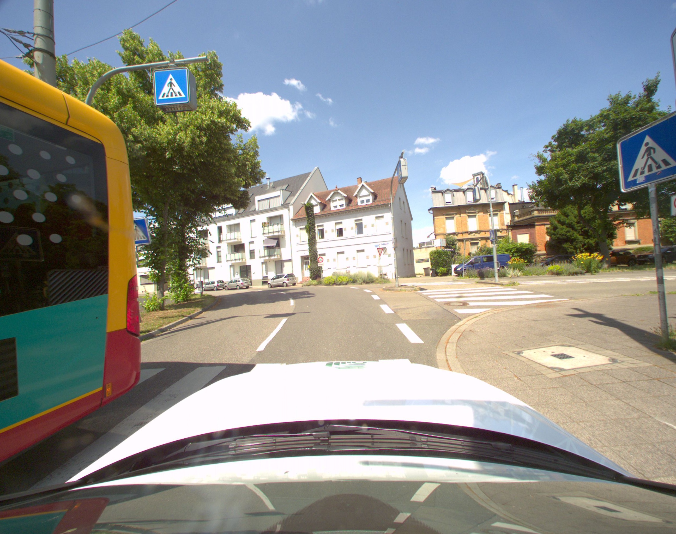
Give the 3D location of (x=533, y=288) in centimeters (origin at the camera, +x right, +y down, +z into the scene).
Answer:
(808, 97, 1070)

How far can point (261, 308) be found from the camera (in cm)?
1029

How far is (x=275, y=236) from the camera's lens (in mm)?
34426

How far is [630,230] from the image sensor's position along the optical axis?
2972cm

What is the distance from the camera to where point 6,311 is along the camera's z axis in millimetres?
1728

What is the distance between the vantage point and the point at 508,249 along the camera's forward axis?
2608 centimetres

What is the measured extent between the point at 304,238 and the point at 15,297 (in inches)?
1247

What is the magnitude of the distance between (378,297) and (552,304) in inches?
229

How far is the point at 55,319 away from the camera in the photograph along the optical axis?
198cm

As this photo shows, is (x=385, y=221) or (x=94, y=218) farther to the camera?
(x=385, y=221)

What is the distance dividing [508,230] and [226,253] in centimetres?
3841

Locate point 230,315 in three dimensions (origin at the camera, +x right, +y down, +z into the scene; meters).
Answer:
(-3.97, 1.74, 8.97)

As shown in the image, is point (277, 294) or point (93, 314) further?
point (277, 294)

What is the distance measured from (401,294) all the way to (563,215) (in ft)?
88.2

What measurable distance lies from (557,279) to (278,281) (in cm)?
2538

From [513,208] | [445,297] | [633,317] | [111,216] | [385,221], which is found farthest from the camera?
[513,208]

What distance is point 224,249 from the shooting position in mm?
38819

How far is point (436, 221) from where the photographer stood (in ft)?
99.1

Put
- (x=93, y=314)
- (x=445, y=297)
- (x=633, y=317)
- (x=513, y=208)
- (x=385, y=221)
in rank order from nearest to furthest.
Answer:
1. (x=93, y=314)
2. (x=633, y=317)
3. (x=445, y=297)
4. (x=385, y=221)
5. (x=513, y=208)

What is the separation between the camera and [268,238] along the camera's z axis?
3528cm

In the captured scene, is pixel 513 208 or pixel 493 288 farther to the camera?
pixel 513 208

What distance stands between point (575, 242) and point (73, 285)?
3547cm

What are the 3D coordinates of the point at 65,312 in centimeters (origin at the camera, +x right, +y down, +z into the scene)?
(-223, 37, 204)
